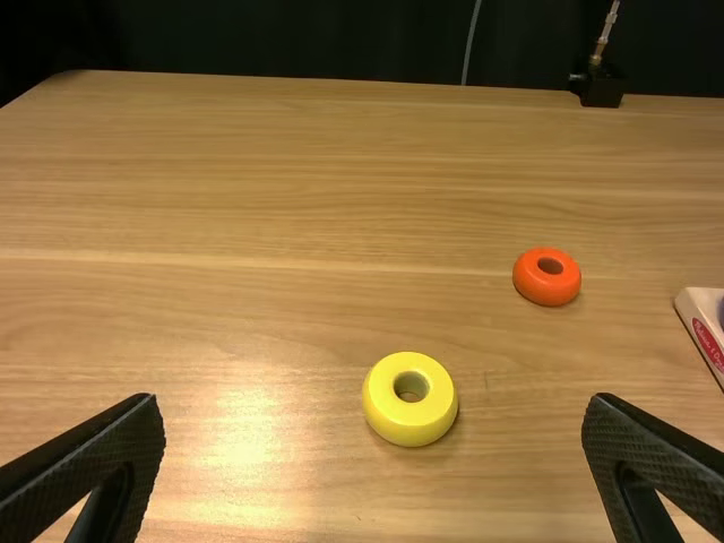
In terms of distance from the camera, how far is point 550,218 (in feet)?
1.19

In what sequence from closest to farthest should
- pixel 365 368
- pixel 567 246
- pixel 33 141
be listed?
pixel 365 368 → pixel 567 246 → pixel 33 141

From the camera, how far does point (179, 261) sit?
1.022 ft

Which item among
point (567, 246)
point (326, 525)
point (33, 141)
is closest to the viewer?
point (326, 525)

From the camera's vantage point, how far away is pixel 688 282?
312 mm

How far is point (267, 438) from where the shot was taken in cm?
21.9

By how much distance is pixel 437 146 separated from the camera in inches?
17.65

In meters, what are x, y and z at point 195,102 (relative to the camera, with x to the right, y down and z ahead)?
(-0.198, -0.194, 0.510)

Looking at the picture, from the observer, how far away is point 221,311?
0.28 metres

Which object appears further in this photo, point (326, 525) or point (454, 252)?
point (454, 252)

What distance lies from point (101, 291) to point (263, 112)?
11.29 inches

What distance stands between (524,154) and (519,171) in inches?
1.41

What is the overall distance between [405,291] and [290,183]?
15.9 cm

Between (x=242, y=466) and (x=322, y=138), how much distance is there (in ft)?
1.10

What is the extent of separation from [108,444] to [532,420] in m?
0.21

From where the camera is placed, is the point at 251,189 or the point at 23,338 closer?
the point at 23,338

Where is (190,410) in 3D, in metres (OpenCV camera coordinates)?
(-0.091, 0.073, 0.229)

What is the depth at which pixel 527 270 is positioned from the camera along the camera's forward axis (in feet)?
0.94

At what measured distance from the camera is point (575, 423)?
0.23 m

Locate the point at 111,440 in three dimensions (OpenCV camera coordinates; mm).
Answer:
(-40, 27, 69)

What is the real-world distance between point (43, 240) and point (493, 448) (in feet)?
1.11

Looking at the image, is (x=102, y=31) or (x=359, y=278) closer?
(x=359, y=278)

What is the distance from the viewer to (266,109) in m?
0.50
